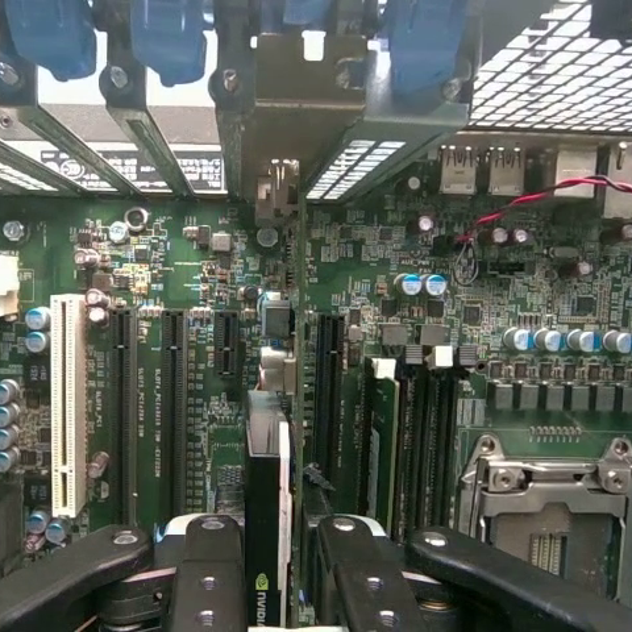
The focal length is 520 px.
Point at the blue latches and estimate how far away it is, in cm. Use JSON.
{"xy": [173, 33], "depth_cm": 8.2}
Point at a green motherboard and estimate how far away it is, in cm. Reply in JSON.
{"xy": [195, 265], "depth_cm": 20.6}
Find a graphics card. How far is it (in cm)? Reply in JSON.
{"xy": [267, 493], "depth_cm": 12.9}
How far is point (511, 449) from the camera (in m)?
0.212
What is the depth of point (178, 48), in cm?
8.4
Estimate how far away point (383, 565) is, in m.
0.091
